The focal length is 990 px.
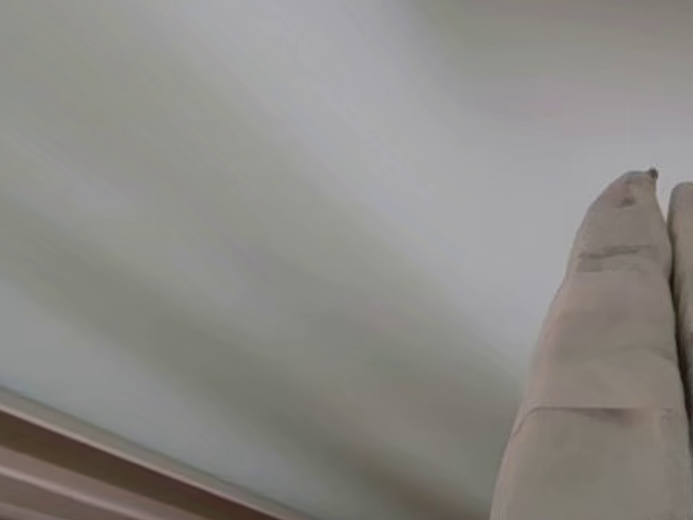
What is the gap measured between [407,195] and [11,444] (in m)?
0.381

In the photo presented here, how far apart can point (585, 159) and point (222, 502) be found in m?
0.558

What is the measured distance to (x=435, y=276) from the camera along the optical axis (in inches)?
11.86

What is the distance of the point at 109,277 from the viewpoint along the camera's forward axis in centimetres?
34.8

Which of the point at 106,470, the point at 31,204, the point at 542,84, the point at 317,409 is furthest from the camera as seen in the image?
the point at 106,470

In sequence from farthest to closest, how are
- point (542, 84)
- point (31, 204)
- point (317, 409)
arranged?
point (317, 409)
point (31, 204)
point (542, 84)

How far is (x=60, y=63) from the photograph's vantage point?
23.5 centimetres

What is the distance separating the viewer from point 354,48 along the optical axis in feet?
0.676

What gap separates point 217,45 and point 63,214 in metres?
0.113

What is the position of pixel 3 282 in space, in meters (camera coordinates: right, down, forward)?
(-0.114, 0.008, 0.371)

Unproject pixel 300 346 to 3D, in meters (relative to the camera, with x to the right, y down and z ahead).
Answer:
(-0.015, 0.032, 0.382)

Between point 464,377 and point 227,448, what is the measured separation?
208 mm

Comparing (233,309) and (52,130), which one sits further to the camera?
(233,309)

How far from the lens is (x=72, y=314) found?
390mm

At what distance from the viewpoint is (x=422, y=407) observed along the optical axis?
1.413 ft

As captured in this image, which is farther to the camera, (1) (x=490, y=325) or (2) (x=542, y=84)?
(1) (x=490, y=325)

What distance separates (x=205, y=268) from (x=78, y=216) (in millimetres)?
41

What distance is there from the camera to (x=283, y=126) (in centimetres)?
24.0

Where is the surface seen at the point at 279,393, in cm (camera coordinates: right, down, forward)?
(-2.6, 5.8, 44.3)

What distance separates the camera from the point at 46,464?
0.589 m

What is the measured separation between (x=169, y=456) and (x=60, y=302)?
23.1 centimetres

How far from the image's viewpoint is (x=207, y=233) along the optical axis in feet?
0.994

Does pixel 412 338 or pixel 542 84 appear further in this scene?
pixel 412 338
